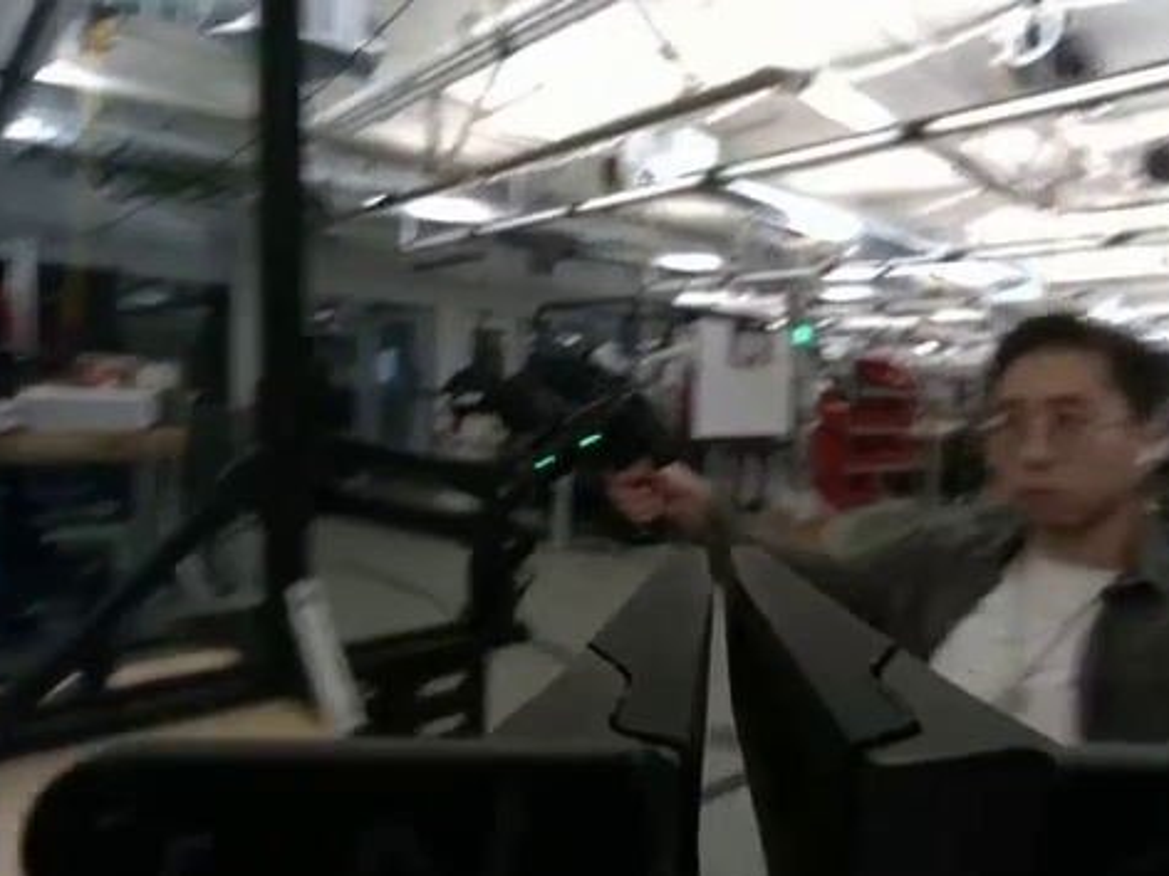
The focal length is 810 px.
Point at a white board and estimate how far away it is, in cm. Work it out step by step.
Position in the image: (741, 409)
Endpoints: (741, 325), (741, 436)
Apparent size = 436 - 325 = 111 px
Actual size ≈ 77.1 cm
Distance from the camera = focal length · actual size / apparent size = 810 · 77.1 / 111 = 562.6 cm
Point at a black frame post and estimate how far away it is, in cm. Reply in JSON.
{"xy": [286, 345], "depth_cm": 74.3}
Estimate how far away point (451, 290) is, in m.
5.281
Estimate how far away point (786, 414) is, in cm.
566.8
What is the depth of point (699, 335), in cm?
545.4
